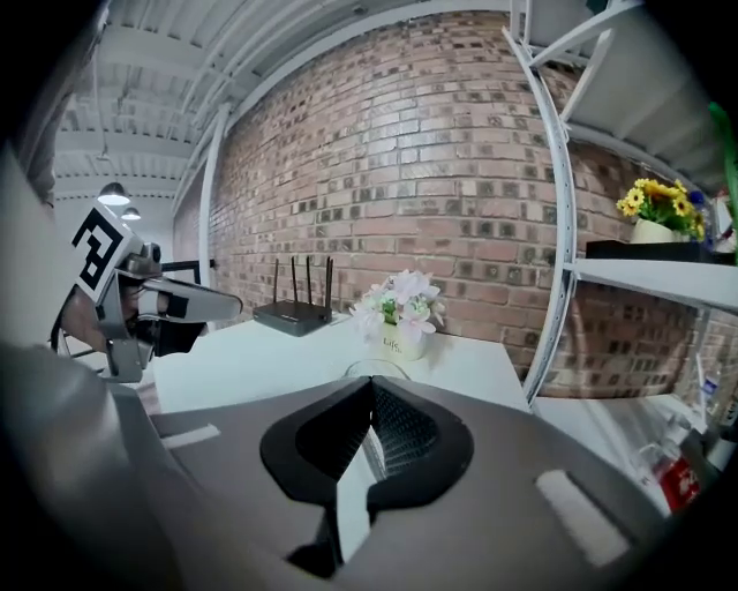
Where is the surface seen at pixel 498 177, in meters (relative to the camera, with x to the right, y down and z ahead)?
(0.360, -0.320, 0.375)

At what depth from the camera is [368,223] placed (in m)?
0.58

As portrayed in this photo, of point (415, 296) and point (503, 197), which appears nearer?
point (415, 296)

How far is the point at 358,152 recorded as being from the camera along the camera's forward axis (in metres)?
0.56

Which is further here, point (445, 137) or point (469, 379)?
point (445, 137)

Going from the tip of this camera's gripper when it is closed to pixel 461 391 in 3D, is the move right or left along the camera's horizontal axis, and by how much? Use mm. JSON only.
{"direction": "right", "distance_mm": 170}

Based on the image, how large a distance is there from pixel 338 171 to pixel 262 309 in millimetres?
599

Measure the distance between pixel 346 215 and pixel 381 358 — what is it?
0.51m

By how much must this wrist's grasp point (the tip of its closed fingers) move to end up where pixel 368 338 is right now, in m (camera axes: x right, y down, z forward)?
(-0.004, 0.085, 0.370)

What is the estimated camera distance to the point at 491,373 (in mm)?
310

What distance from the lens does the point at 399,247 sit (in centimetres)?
54.4

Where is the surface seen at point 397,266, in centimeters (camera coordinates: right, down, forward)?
(8.2, -7.7, 55.7)

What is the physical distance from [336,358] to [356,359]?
4.8cm

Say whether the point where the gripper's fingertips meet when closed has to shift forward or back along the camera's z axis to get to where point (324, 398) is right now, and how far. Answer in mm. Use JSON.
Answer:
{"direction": "back", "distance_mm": 27}

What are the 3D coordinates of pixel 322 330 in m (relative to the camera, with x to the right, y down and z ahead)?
(-0.155, 0.127, 0.519)

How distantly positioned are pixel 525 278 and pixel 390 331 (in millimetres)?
403

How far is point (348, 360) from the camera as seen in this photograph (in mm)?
370

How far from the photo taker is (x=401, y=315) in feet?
1.11

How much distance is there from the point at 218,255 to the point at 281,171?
111.8 centimetres

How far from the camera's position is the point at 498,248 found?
1.353 feet

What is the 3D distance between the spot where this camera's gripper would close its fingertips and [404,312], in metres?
0.20

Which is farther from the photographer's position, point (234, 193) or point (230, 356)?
point (234, 193)

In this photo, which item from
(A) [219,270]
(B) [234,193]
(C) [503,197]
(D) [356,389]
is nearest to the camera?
(D) [356,389]

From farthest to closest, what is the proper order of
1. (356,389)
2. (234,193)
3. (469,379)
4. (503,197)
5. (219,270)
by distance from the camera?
(219,270) → (234,193) → (503,197) → (469,379) → (356,389)

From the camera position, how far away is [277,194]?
2.567ft

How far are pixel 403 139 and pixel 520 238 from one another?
489mm

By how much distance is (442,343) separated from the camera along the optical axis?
1.493 ft
